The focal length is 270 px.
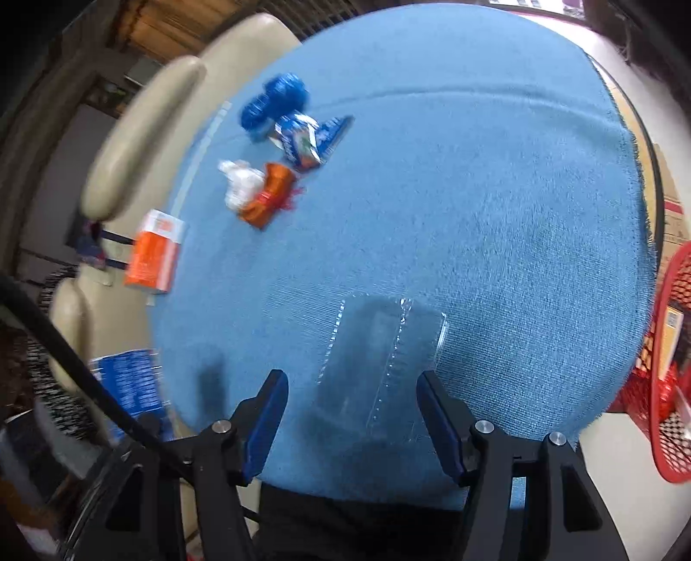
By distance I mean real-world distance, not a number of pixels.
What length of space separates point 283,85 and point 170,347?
1.278ft

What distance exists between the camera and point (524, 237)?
0.421 ft

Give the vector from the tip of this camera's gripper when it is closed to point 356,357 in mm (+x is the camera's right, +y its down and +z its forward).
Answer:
(3, -1, 39)

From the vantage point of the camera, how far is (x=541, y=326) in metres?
0.115

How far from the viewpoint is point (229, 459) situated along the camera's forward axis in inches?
2.47

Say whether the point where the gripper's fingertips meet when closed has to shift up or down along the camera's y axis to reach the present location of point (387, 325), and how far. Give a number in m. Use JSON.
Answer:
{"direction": "up", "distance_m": 0.023}

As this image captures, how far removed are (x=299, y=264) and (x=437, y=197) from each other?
0.119 m

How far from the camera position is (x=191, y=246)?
1.137 feet

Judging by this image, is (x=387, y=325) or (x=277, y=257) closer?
(x=387, y=325)

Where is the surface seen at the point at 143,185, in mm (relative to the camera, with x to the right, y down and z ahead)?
(-527, -299, 472)

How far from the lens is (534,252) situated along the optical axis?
12.4cm

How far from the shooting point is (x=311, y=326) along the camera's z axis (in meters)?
0.193

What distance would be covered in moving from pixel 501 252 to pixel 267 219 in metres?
0.207

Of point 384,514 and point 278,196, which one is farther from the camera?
point 278,196

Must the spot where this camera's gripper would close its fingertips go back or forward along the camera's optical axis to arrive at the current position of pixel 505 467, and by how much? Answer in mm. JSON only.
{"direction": "back", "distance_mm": 76}

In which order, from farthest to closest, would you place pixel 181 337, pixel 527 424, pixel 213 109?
pixel 213 109 → pixel 181 337 → pixel 527 424

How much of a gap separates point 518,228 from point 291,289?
171mm

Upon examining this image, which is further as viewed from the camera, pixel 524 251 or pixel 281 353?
pixel 281 353

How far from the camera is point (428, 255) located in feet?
0.518

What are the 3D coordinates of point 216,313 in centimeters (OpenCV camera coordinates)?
(-14.7, 1.1, 26.6)

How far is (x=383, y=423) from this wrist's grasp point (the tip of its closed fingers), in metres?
0.046

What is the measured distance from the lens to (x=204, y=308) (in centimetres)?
28.3

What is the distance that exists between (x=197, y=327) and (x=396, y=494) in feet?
0.913

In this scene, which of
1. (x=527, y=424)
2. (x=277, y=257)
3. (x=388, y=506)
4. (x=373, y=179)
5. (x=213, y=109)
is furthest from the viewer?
(x=213, y=109)

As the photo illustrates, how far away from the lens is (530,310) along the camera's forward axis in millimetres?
120

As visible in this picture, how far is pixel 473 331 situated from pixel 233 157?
418 mm

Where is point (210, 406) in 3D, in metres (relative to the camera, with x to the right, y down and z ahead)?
(-0.151, 0.111, 0.242)
